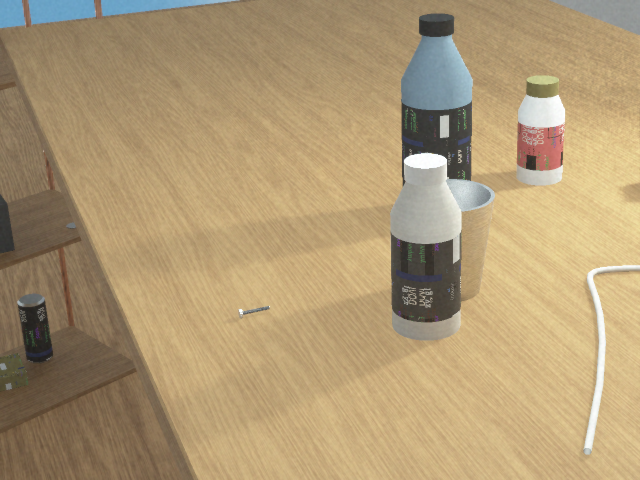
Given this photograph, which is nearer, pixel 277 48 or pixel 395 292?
pixel 395 292

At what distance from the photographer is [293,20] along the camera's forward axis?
1.772 m

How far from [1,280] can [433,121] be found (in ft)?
6.333

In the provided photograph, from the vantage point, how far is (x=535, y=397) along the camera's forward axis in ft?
2.550

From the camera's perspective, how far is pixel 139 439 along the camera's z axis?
2102 mm

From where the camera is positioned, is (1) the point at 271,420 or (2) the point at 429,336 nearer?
(1) the point at 271,420

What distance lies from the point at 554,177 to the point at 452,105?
0.172 meters

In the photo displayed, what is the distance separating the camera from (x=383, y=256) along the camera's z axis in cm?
98.9

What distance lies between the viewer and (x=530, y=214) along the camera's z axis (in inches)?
41.64

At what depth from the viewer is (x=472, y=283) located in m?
0.904

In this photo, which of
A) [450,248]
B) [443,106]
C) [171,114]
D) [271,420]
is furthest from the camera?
[171,114]

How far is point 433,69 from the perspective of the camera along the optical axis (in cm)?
99.4

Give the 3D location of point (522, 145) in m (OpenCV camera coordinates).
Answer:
(0.192, -0.090, 1.115)

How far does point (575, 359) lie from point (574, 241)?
202 mm

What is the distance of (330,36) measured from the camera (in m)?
1.674

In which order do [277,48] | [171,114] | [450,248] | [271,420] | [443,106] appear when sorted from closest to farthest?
[271,420]
[450,248]
[443,106]
[171,114]
[277,48]

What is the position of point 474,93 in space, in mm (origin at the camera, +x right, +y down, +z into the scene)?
(184, -174, 1398)

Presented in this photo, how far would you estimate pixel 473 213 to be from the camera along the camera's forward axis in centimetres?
87.0

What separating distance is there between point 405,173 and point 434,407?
0.543 feet

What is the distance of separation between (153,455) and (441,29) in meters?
1.264

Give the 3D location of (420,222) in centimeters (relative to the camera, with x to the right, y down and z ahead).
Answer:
(7.0, -1.2, 81.7)

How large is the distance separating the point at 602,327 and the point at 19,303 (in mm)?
1655

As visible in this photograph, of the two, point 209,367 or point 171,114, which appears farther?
point 171,114
